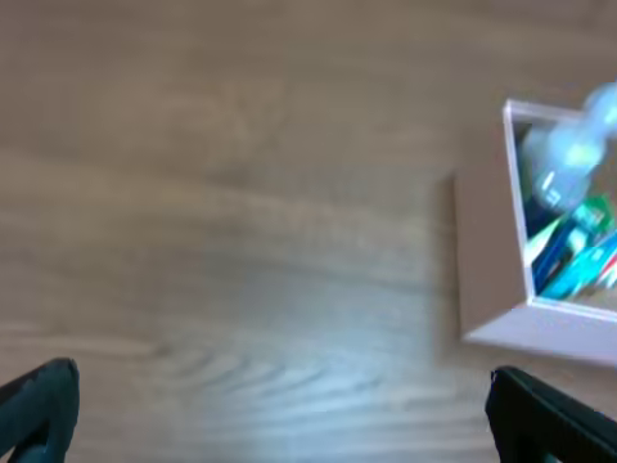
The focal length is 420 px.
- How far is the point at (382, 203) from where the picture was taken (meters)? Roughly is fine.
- 0.43 m
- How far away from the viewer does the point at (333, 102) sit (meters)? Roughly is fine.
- 0.49 m
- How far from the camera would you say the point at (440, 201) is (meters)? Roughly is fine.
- 0.44 m
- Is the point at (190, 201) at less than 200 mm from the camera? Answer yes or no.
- no
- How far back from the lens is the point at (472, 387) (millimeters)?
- 354 mm
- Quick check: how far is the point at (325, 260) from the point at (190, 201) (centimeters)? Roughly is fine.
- 14 cm
